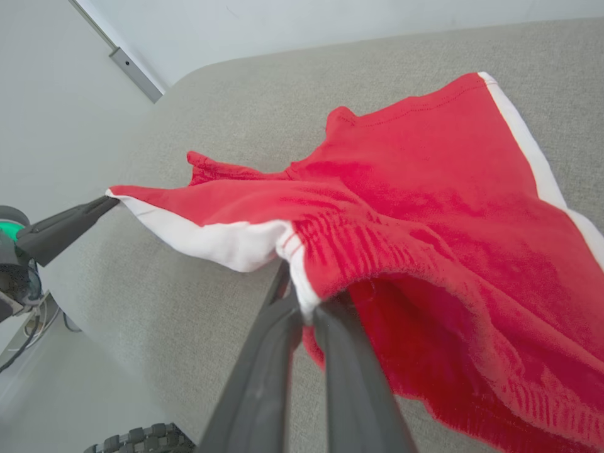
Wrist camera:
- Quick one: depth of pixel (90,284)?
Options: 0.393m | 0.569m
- 0.393m
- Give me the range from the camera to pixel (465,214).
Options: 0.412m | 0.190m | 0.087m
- 0.190m
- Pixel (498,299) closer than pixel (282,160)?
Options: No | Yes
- Yes
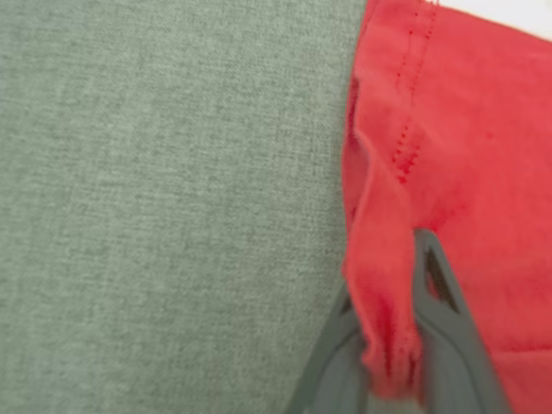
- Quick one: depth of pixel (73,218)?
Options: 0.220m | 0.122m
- 0.122m
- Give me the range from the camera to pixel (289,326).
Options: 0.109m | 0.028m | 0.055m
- 0.109m
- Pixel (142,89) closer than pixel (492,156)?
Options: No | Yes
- No
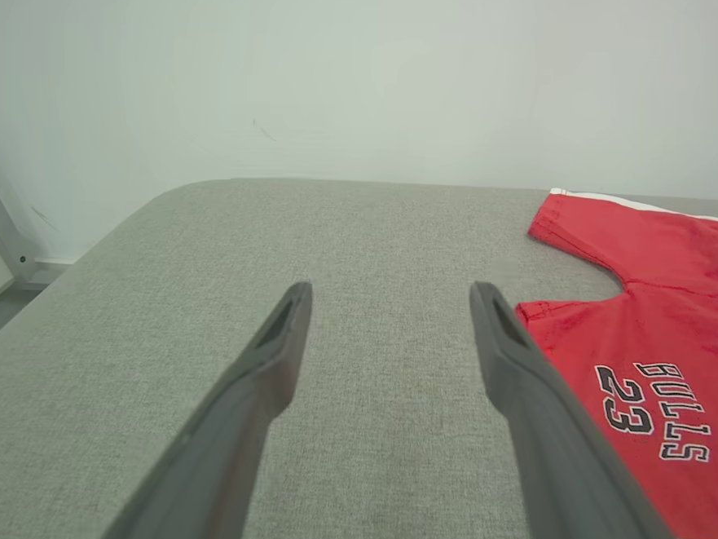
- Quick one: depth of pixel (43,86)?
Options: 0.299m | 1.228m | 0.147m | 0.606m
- 0.606m
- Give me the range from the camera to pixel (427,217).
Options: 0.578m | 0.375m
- 0.375m
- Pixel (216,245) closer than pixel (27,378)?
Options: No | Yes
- No
